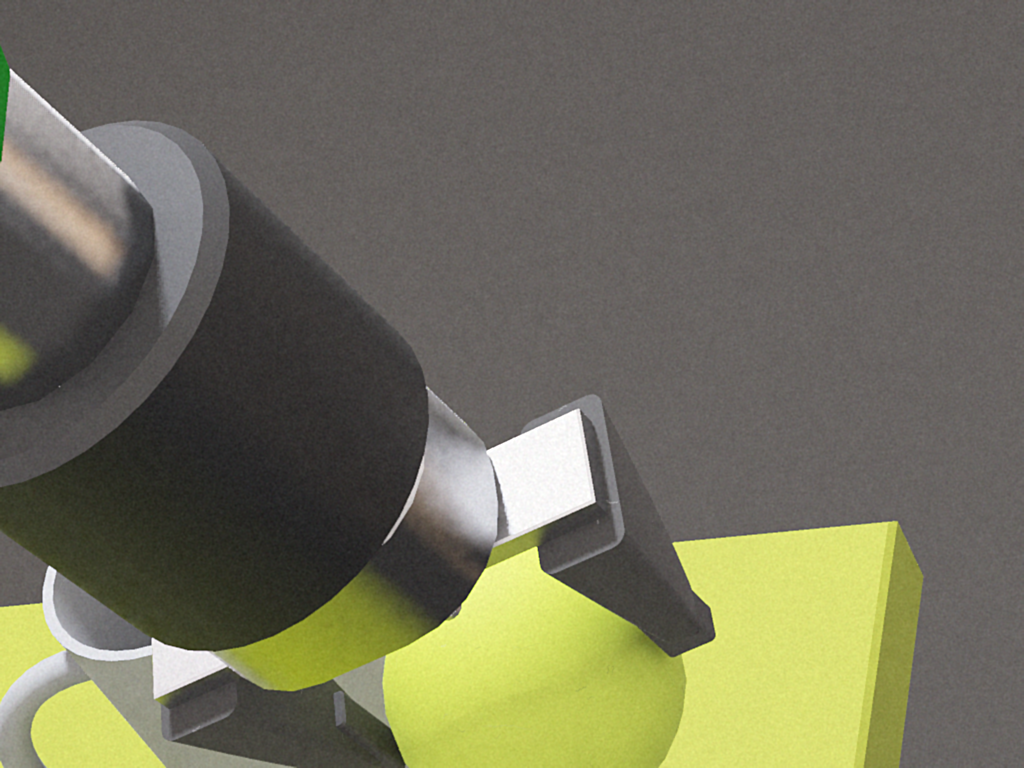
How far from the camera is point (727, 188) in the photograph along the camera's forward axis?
214.9cm

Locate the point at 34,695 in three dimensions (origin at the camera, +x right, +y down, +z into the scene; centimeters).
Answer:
(-13.0, 8.5, 70.0)

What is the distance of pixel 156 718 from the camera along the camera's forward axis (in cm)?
69.0

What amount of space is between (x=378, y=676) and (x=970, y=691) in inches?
41.31

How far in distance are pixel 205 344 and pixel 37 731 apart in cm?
44.5

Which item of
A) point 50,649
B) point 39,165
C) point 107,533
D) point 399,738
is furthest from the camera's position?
point 50,649

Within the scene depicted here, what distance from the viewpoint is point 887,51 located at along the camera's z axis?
2187 mm

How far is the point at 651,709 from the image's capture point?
51.9 cm

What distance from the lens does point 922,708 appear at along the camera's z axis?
1710mm

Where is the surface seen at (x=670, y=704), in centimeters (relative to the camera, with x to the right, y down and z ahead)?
(3.2, 6.5, 52.5)

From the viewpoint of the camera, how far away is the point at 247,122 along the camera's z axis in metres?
2.503

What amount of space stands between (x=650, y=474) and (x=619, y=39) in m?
0.548

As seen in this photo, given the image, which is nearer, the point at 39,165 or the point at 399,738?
the point at 39,165

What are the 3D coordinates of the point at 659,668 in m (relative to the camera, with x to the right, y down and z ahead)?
(0.030, 0.058, 0.521)

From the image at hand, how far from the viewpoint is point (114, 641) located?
0.727 metres

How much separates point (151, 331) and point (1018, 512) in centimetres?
145.1

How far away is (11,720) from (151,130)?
314mm

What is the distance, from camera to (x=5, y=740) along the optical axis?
706 mm

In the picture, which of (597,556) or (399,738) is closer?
(597,556)

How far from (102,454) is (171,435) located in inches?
0.44

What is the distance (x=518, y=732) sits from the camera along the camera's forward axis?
510 millimetres

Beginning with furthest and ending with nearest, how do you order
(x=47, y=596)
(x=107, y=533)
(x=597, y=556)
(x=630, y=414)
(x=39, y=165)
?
1. (x=630, y=414)
2. (x=47, y=596)
3. (x=597, y=556)
4. (x=107, y=533)
5. (x=39, y=165)
